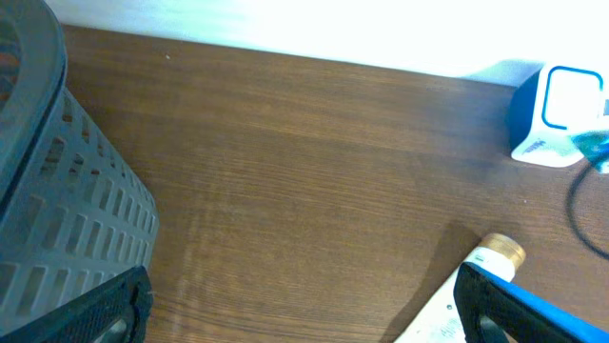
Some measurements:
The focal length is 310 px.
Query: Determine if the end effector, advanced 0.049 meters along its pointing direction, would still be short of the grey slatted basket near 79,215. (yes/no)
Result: Yes
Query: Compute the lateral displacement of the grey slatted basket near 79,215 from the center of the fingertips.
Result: 0.163 meters left
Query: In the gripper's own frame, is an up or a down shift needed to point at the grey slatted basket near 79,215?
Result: Down
